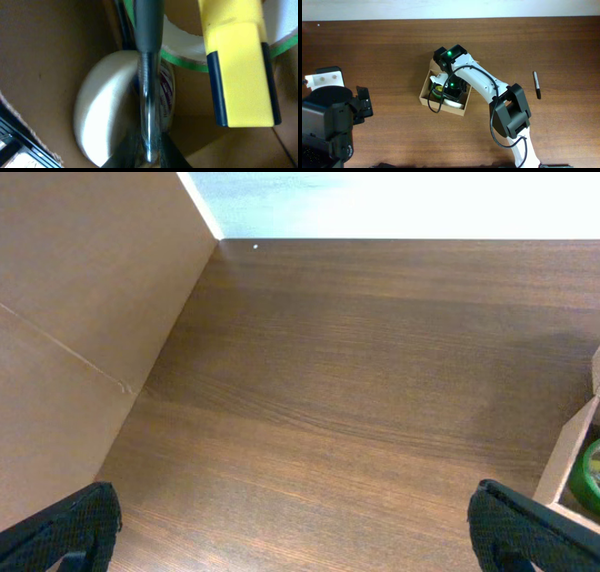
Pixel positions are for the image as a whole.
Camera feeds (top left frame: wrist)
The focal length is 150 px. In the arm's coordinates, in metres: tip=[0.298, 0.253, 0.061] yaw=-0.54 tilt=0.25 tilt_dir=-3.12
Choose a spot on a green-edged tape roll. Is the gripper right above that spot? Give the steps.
Green-edged tape roll: at (186, 55)
Going straight down, the gripper lands at: (162, 83)
Gap right in the image ~ 0.018 m
Gap up in the image ~ 0.048 m
Image right, in the arm's axes = (cos(yaw), sin(yaw)) = (cos(-0.54), sin(-0.54)) = (0.858, -0.514)
Image up, in the arm's axes = (-sin(yaw), cos(yaw)) = (0.514, 0.858)
Move = gap right * image right + gap up * image up = 0.018 * (0.858, -0.514) + 0.048 * (0.514, 0.858) = (0.040, 0.032) m
Goal = tip + move = (0.298, 0.253) + (0.040, 0.032) = (0.338, 0.285) m
Distance to move = sqrt(0.040**2 + 0.032**2) = 0.051 m
Lined up (within 0.02 m)? 0.051 >= 0.02, so no
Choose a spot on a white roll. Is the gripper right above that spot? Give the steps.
White roll: at (100, 105)
Going straight down, the gripper lands at: (162, 83)
Gap right in the image ~ -0.026 m
Gap up in the image ~ 0.025 m, after correcting for the viewing angle (in raw pixels, the point is below the landing spot)
Image right, in the arm's axes = (cos(yaw), sin(yaw)) = (cos(-0.54), sin(-0.54)) = (0.858, -0.514)
Image up, in the arm's axes = (-sin(yaw), cos(yaw)) = (0.514, 0.858)
Move = gap right * image right + gap up * image up = -0.026 * (0.858, -0.514) + 0.025 * (0.514, 0.858) = (-0.009, 0.035) m
Goal = tip + move = (0.298, 0.253) + (-0.009, 0.035) = (0.289, 0.288) m
Distance to move = sqrt((-0.009)**2 + 0.035**2) = 0.036 m
Lined up (within 0.02 m)? 0.036 >= 0.02, so no
